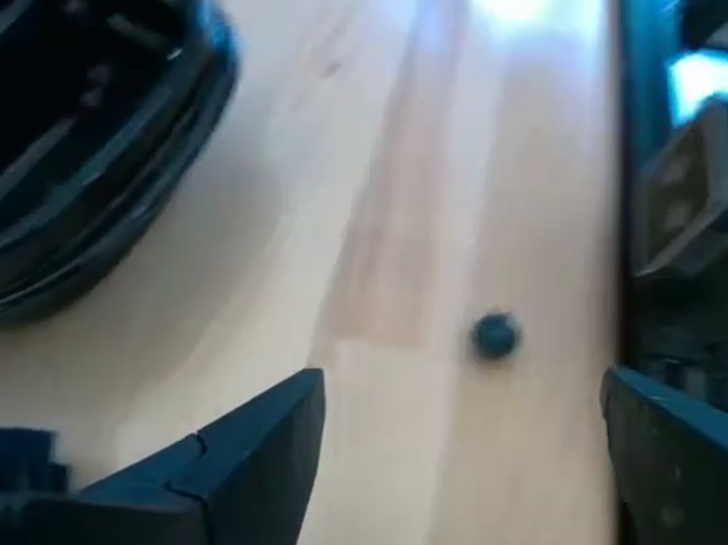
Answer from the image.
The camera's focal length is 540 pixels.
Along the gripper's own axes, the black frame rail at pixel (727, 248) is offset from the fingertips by 8.0 cm to the right, 1.9 cm up and 4.7 cm forward.
